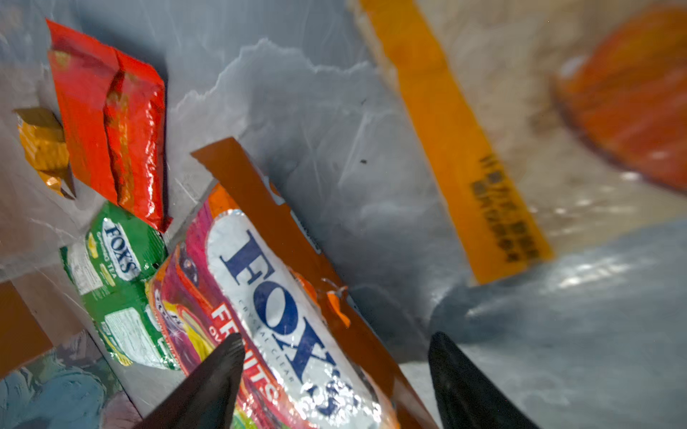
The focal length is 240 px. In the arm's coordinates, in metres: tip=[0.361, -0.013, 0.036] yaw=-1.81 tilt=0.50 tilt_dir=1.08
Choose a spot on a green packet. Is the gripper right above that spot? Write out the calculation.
Green packet: at (115, 260)
Going straight down, the gripper lands at: (332, 345)
Error right in the picture ≈ -0.182 m
Error up in the picture ≈ -0.014 m (measured parallel to the ground, though from here the point appears above the landing spot)
Picture right, in the arm's axes = (cos(yaw), sin(yaw)) = (cos(-1.81), sin(-1.81)) = (-0.237, -0.972)
Picture up, in the arm's axes = (-sin(yaw), cos(yaw)) = (0.972, -0.237)
Move = error right × picture right + error up × picture up = -0.182 × (-0.237, -0.972) + (-0.014) × (0.972, -0.237) = (0.030, 0.180) m
Target = tip + move = (0.361, -0.013) + (0.030, 0.180) = (0.391, 0.167) m
Length of the move = √(0.030² + 0.180²) = 0.182 m
Lined up (within 0.02 m)? 0.182 ≥ 0.02, so no
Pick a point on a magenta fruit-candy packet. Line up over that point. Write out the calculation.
Magenta fruit-candy packet: at (283, 297)
Going straight down, the gripper lands at: (332, 345)
Error right in the picture ≈ -0.019 m
Error up in the picture ≈ 0.019 m
Picture right, in the arm's axes = (cos(yaw), sin(yaw)) = (cos(-1.81), sin(-1.81)) = (-0.237, -0.972)
Picture up, in the arm's axes = (-sin(yaw), cos(yaw)) = (0.972, -0.237)
Move = error right × picture right + error up × picture up = -0.019 × (-0.237, -0.972) + 0.019 × (0.972, -0.237) = (0.023, 0.014) m
Target = tip + move = (0.361, -0.013) + (0.023, 0.014) = (0.384, 0.001) m
Length of the move = √(0.023² + 0.014²) = 0.027 m
Lined up already (within 0.02 m)? 0.027 ≥ 0.02, so no
